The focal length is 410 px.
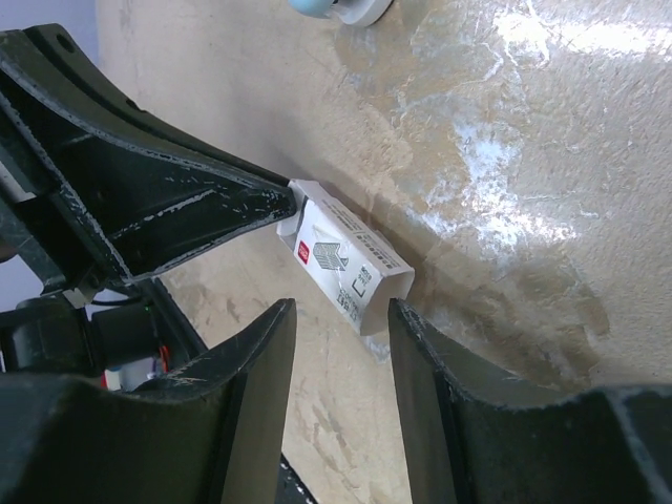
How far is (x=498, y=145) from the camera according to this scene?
0.13m

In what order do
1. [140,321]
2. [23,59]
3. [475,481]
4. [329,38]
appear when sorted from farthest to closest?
[140,321], [329,38], [23,59], [475,481]

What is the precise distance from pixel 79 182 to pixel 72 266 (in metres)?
0.03

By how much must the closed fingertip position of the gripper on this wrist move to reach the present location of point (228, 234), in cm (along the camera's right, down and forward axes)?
(-5.1, -2.9, 3.8)

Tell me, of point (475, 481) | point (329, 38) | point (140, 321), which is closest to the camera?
point (475, 481)

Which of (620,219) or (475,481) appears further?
(620,219)

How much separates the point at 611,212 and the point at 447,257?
57mm

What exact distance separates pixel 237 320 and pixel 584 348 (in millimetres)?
249

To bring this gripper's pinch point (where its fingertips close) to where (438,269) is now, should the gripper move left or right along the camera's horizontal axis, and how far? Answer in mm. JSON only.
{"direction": "right", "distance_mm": 38}

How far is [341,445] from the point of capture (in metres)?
0.23

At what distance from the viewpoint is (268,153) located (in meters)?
0.24

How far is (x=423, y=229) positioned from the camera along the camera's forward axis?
6.38 inches

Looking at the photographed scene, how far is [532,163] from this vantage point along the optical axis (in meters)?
0.12

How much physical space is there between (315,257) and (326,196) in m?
0.03

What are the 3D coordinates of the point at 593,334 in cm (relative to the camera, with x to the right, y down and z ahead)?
(7.3, 2.2, 11.9)

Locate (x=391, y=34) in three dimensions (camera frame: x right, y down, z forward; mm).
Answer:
(18, -87, 158)

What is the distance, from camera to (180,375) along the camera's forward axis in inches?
3.11

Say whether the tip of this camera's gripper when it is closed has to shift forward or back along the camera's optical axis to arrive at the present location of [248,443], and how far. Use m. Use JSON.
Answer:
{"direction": "back", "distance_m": 0.072}

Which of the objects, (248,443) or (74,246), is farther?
(74,246)

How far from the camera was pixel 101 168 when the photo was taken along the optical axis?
16.3 cm

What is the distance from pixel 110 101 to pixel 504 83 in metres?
0.15

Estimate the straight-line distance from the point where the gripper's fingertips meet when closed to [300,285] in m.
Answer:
0.09

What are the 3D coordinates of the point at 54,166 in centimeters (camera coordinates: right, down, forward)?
(-10.6, -3.4, 14.9)

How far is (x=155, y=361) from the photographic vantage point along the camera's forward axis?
1.678 feet

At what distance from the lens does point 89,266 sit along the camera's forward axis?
0.559 ft
